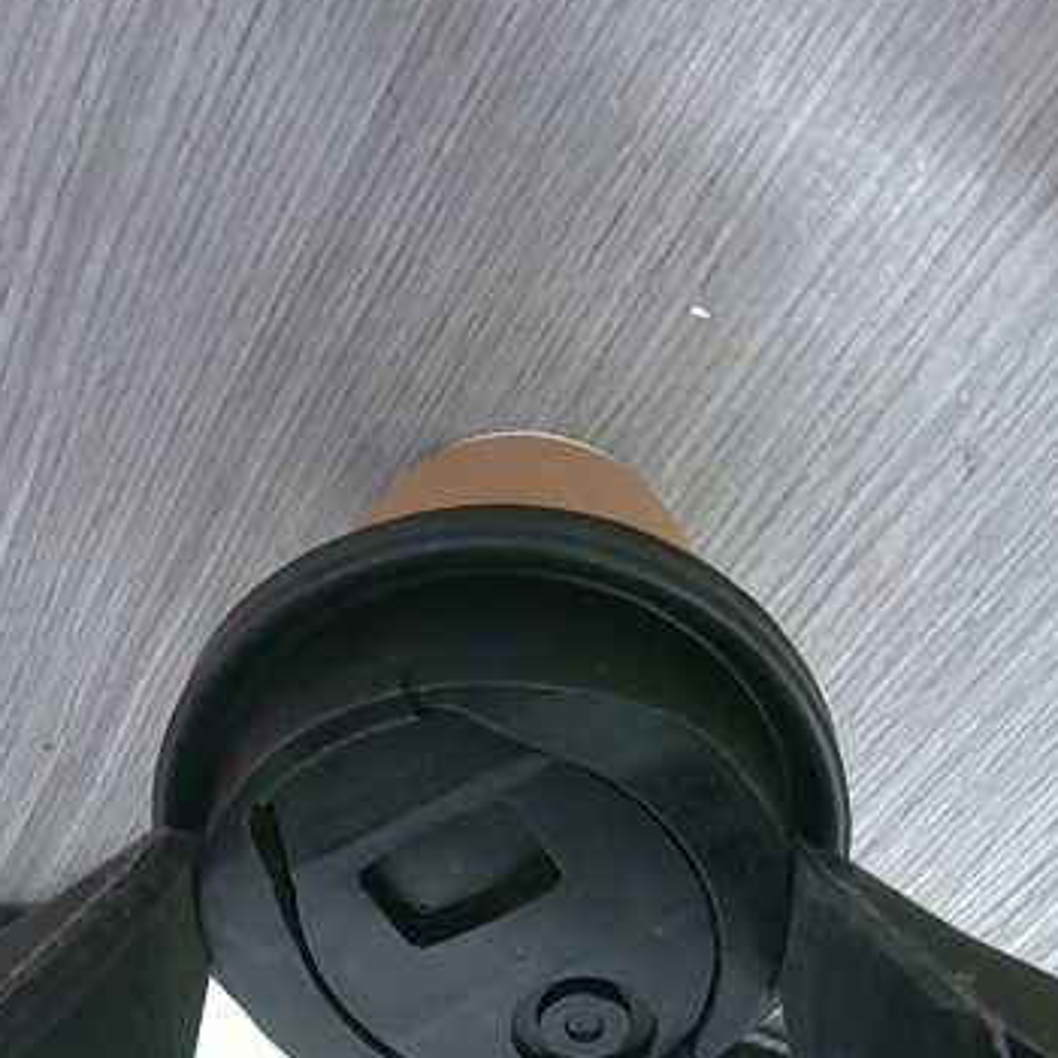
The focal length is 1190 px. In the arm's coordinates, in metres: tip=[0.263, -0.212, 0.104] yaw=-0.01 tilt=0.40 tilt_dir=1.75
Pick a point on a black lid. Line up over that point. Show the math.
Black lid: at (500, 763)
Going straight down, the gripper lands at: (493, 856)
Error right in the picture ≈ 0.002 m
Error up in the picture ≈ 0.021 m
Picture right, in the arm's axes = (cos(yaw), sin(yaw)) = (cos(-0.01), sin(-0.01)) = (1.000, -0.010)
Picture up, in the arm's axes = (-sin(yaw), cos(yaw)) = (0.010, 1.000)
Move = error right * picture right + error up * picture up = 0.002 * (1.000, -0.010) + 0.021 * (0.010, 1.000) = (0.002, 0.021) m
New position = tip + move = (0.263, -0.212) + (0.002, 0.021) = (0.265, -0.191) m
Distance to move = sqrt(0.002^2 + 0.021^2) = 0.021 m
Lined up already (within 0.02 m)? 0.021 >= 0.02, so no
